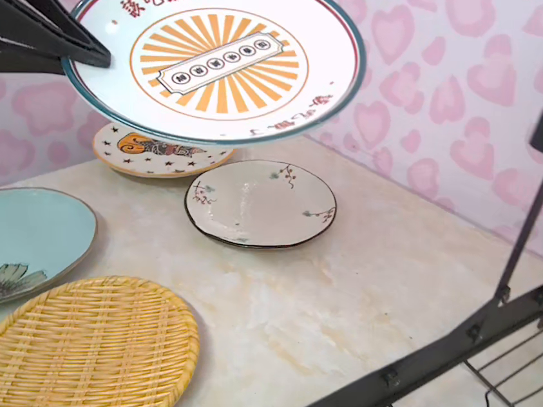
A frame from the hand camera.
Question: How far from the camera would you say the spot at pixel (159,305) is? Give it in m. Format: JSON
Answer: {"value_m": 0.415}

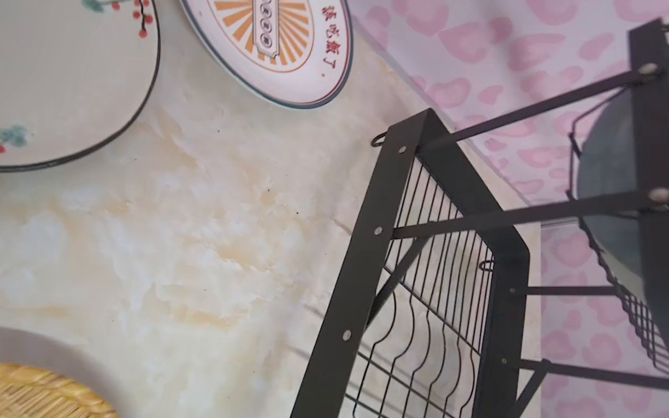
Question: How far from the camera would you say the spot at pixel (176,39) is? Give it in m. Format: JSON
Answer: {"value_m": 0.297}

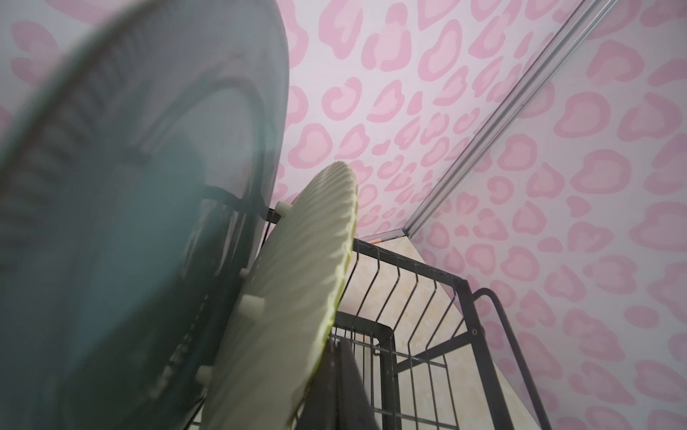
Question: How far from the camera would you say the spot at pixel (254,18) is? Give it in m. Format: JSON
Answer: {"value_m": 0.077}

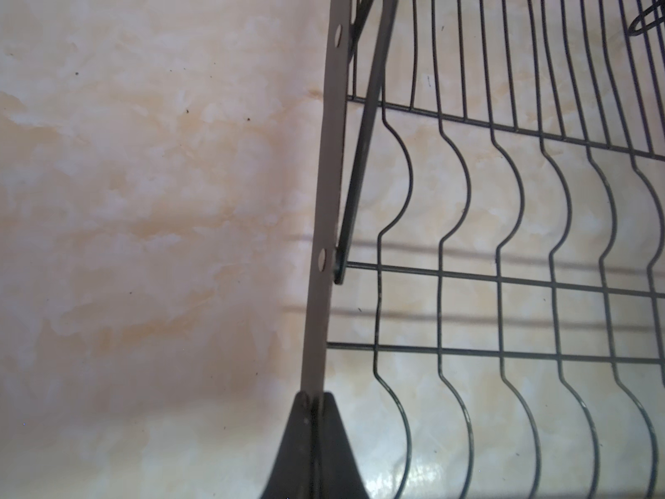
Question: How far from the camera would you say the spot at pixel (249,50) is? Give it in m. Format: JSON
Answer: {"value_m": 0.178}

